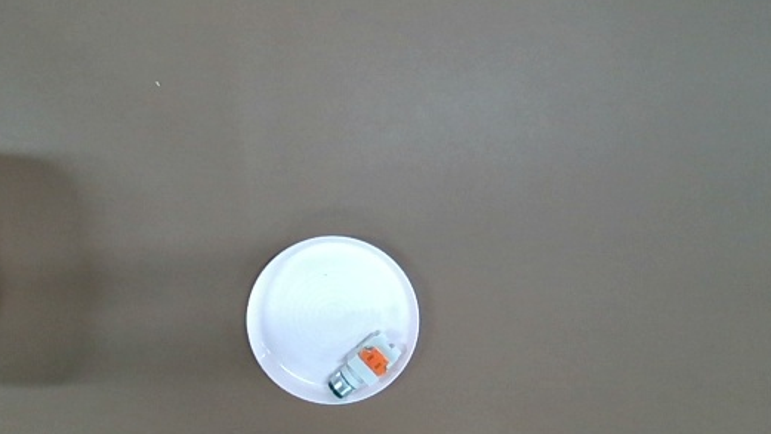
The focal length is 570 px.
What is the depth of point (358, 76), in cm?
59.6
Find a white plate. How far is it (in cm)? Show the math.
Location: (332, 291)
Edge pixels: (247, 319), (418, 319)
Apparent size = 418 - 247 = 171 px
Actual size ≈ 18.3 cm
Depth = focal length × actual size / apparent size = 570 × 18.3 / 171 = 61.0 cm
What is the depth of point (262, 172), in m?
0.61
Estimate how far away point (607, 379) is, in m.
0.64
